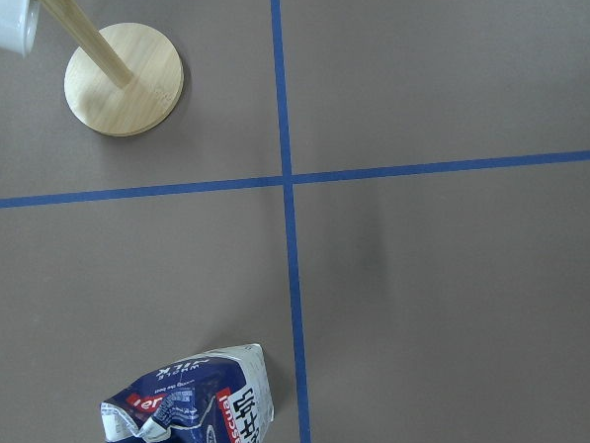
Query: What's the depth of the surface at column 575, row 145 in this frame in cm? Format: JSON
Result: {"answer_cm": 46.1}
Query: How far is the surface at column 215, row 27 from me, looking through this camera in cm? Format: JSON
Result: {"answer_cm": 51.2}
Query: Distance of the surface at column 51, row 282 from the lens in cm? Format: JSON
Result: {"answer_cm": 47.0}
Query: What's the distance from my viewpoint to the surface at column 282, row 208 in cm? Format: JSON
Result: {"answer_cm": 46.9}
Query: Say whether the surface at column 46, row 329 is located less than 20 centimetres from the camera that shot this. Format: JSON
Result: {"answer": false}
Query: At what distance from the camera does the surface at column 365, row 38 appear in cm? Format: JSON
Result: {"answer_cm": 49.8}
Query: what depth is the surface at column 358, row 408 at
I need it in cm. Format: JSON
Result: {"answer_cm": 42.8}
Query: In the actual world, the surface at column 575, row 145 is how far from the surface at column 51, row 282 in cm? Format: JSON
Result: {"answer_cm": 54.9}
